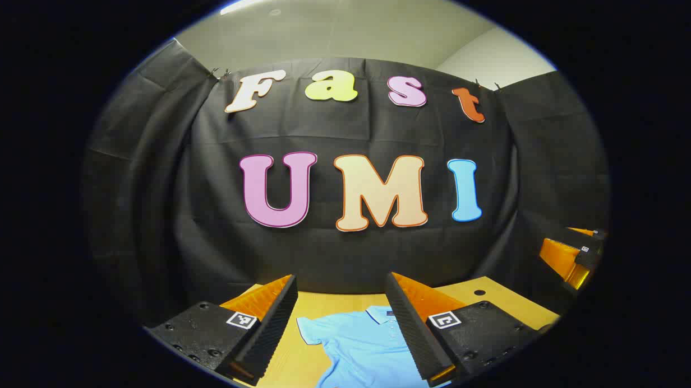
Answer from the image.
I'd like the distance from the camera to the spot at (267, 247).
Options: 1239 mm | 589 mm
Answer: 589 mm
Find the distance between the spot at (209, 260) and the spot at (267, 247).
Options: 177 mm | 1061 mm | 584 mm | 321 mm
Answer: 321 mm
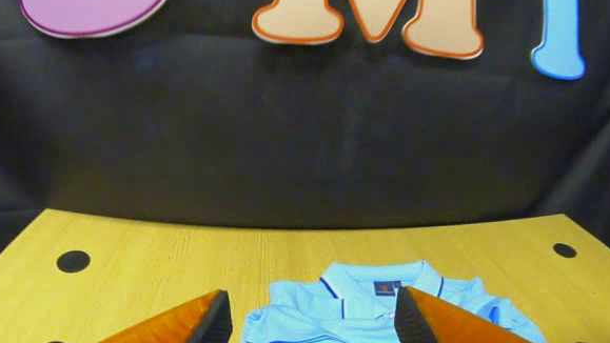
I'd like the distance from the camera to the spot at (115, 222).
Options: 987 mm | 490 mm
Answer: 490 mm
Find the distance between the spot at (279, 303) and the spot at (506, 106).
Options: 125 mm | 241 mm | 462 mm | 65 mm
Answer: 462 mm
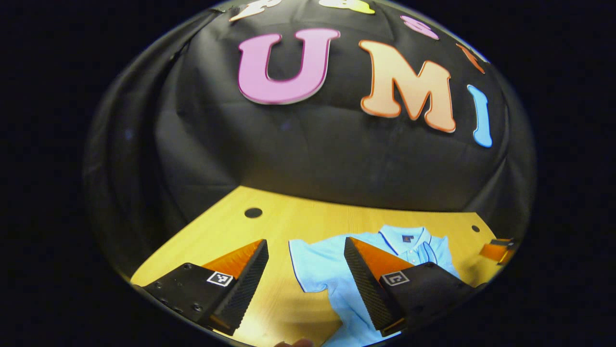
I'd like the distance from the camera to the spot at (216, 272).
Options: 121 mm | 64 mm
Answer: 64 mm
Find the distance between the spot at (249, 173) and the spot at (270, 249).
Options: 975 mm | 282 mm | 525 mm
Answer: 282 mm
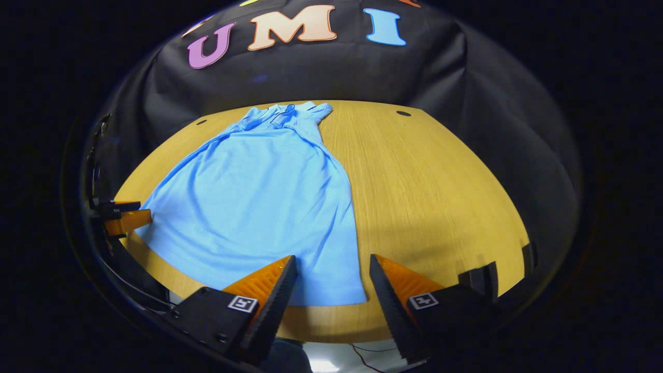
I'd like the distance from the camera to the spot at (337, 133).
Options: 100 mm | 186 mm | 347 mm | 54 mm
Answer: 347 mm
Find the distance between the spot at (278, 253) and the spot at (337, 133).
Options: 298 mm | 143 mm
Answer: 298 mm
